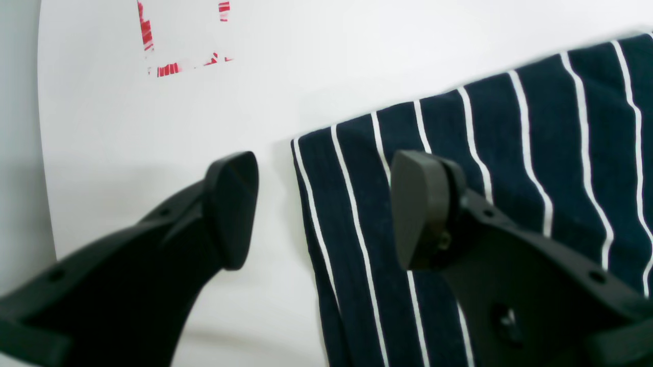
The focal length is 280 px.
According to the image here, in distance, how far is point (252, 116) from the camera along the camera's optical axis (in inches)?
7.97

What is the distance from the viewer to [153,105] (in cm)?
22.9

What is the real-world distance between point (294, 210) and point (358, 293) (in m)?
0.07

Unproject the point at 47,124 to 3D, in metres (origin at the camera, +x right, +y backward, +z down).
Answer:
(-0.284, -0.271, -0.062)

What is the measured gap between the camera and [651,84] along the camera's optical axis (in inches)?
5.33

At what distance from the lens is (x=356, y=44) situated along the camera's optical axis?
7.03 inches

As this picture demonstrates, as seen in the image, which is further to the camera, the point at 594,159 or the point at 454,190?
the point at 594,159

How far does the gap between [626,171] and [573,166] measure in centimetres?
2.5

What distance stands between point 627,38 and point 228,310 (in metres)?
0.30

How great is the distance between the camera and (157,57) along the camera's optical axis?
0.741 feet

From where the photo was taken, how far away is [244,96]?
20.4 centimetres

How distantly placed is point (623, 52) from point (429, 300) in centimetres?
16.8

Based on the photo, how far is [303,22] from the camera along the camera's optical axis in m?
0.19

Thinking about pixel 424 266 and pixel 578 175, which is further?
pixel 578 175

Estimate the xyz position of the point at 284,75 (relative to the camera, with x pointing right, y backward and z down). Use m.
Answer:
(-0.033, -0.194, -0.078)

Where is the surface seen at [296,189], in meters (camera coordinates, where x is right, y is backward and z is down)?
(-0.025, -0.195, 0.002)

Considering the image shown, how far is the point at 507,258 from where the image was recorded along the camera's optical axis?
0.07 m

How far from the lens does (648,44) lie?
0.441ft

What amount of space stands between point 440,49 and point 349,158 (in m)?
0.08

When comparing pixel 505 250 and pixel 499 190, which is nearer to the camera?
pixel 505 250

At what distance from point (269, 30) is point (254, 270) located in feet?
0.57
